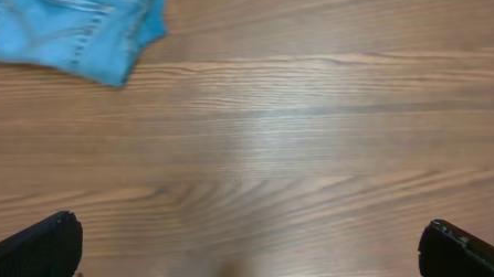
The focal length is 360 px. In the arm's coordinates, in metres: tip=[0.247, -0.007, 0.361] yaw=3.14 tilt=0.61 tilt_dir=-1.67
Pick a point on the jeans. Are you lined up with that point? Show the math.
Jeans: at (64, 7)
Going straight down, the gripper lands at: (232, 174)
Gap right in the image ~ -0.208 m
Gap up in the image ~ 0.200 m
Image right, in the arm's axes = (cos(yaw), sin(yaw)) = (cos(3.14), sin(3.14)) = (-1.000, 0.002)
Image up, in the arm's axes = (-sin(yaw), cos(yaw)) = (-0.002, -1.000)
Move = gap right * image right + gap up * image up = -0.208 * (-1.000, 0.002) + 0.200 * (-0.002, -1.000) = (0.208, -0.200) m
New position = tip + move = (0.247, -0.007) + (0.208, -0.200) = (0.455, -0.207) m
Distance to move = sqrt(0.208**2 + (-0.200)**2) = 0.289 m
Lined up (within 0.02 m)? 0.289 >= 0.02, so no
